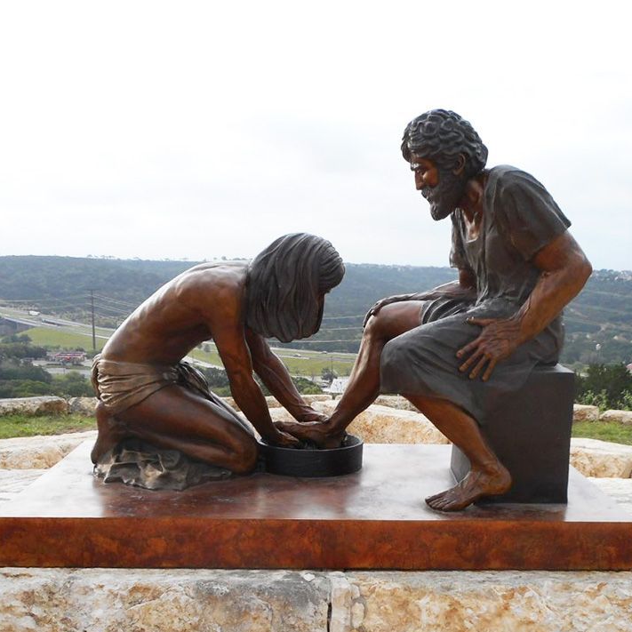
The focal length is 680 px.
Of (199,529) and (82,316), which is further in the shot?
(82,316)

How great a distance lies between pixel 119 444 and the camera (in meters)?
3.39

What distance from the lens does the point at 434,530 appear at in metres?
2.79

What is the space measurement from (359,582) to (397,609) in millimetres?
175

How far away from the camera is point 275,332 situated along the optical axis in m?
3.22

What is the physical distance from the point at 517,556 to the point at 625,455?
363 cm

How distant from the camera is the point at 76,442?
5884mm

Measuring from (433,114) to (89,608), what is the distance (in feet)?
8.03

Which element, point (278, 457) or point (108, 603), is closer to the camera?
point (108, 603)

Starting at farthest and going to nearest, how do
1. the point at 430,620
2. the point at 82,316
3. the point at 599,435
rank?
the point at 82,316
the point at 599,435
the point at 430,620

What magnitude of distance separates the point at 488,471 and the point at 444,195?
1.22 metres

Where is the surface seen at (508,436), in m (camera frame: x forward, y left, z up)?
(2.98, -0.84, -0.53)

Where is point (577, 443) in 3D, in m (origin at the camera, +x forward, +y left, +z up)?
(6.33, -2.42, -1.18)

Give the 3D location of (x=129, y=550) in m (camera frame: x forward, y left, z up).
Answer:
(2.79, 0.76, -0.96)

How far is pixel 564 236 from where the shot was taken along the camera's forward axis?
9.28 ft

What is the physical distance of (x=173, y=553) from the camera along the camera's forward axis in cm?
279

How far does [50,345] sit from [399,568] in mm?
11497

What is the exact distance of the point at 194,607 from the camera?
2.63 m

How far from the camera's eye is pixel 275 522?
278cm

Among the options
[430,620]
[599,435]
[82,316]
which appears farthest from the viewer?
[82,316]

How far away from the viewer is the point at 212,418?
10.8 ft

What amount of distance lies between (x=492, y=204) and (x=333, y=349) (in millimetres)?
5677

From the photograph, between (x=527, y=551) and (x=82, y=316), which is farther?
(x=82, y=316)
